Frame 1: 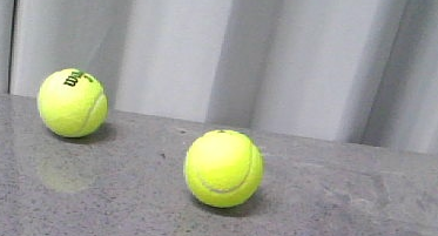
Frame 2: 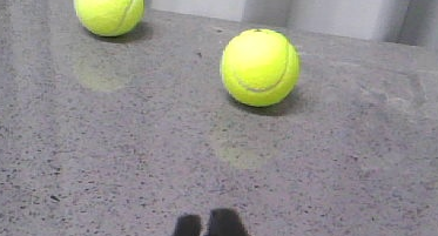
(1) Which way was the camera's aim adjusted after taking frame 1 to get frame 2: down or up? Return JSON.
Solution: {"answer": "down"}
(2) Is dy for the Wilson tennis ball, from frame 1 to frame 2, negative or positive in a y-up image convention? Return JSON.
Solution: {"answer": "positive"}
